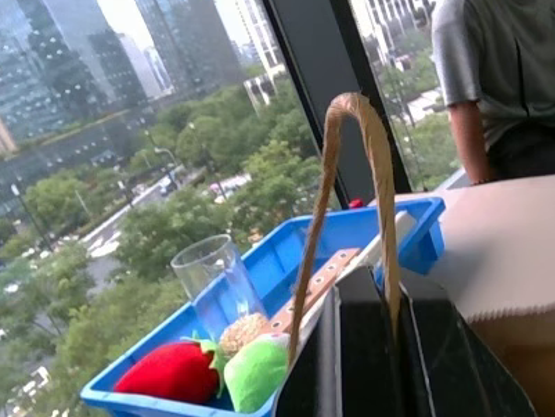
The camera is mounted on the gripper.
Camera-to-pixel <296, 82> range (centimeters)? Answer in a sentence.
In camera coordinates, pixel <296, 82> has a depth of 111.2 centimetres.
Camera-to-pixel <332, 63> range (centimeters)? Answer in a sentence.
In camera coordinates, pixel <332, 63> has a depth of 102.6 centimetres.
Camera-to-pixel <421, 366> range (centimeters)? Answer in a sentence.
In camera coordinates, pixel <421, 366> has a depth of 6.4 centimetres.
